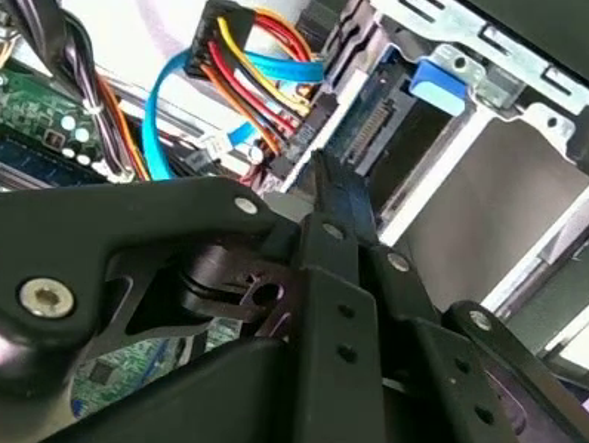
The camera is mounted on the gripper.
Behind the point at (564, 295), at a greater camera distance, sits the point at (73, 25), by 6.0 cm.
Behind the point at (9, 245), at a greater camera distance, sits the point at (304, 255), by 3.5 cm.
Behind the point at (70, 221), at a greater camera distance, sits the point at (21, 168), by 23.1 cm.
